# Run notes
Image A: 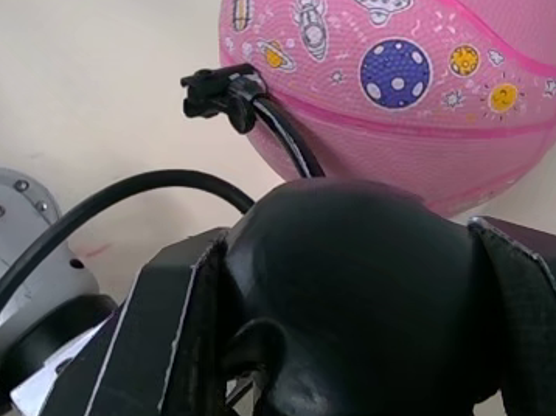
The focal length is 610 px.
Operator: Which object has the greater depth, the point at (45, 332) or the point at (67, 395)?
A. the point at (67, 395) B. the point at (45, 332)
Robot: B.
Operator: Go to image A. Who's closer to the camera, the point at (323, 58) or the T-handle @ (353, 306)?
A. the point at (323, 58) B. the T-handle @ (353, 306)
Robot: B.
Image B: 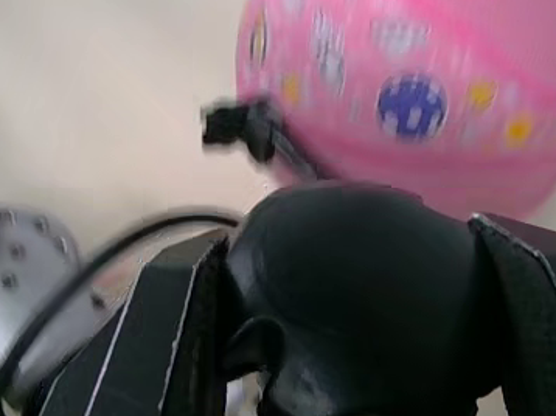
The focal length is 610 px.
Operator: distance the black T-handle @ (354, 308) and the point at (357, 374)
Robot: 8 mm
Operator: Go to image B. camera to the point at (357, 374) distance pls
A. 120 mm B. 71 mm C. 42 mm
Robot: B.
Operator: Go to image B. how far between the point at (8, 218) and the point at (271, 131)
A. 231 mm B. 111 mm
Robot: B.
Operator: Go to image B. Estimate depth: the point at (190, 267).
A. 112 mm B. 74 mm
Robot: B.
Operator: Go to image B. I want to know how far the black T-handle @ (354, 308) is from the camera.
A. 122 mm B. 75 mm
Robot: B.
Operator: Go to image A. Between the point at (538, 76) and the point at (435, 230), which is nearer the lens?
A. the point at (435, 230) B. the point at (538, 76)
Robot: A.
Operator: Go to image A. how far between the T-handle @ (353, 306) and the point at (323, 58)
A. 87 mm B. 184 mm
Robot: B.
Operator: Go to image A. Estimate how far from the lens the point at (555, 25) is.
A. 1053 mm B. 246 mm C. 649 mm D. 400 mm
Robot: B.
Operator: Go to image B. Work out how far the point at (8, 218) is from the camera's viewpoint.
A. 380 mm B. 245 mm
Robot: B.
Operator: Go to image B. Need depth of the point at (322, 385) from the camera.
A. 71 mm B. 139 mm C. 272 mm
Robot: A.
